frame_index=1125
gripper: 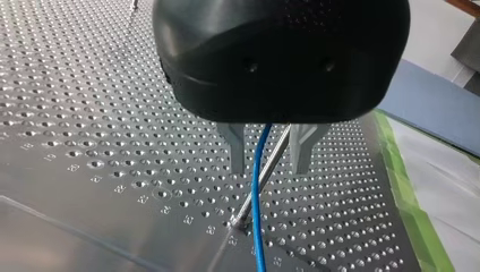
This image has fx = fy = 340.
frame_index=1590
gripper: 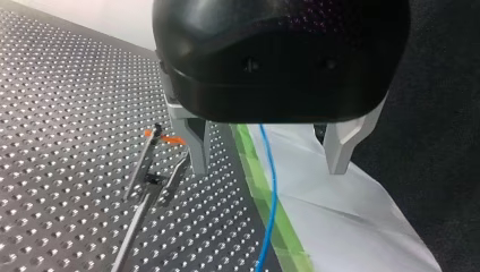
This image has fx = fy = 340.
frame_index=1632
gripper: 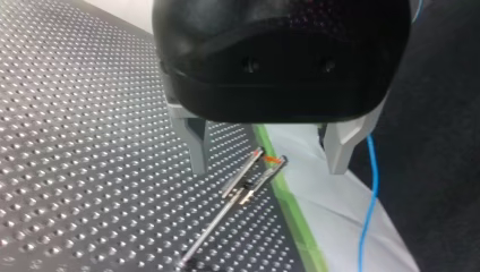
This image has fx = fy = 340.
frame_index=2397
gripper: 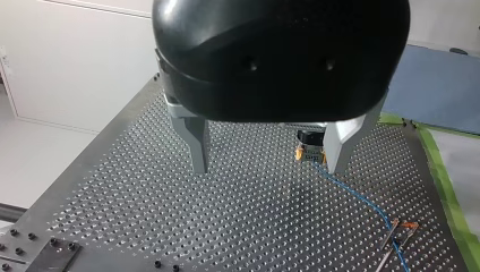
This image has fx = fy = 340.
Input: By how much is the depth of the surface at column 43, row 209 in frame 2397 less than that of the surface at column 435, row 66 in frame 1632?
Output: 22.9 cm
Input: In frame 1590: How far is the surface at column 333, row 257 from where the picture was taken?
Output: 47.7 cm
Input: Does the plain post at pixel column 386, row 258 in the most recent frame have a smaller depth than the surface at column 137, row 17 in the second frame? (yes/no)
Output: yes
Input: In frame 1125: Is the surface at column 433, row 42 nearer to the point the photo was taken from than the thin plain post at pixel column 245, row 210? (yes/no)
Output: no
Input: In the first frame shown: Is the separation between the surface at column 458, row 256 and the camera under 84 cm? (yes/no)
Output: yes
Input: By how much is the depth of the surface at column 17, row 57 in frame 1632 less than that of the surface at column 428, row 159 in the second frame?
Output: 24.0 cm
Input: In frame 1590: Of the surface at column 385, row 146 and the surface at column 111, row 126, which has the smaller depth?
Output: the surface at column 111, row 126
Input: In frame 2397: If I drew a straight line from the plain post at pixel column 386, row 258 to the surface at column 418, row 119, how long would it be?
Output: 69.6 cm
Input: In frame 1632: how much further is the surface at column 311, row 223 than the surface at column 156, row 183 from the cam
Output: 14.8 cm
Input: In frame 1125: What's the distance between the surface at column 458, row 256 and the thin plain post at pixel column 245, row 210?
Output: 28.8 cm
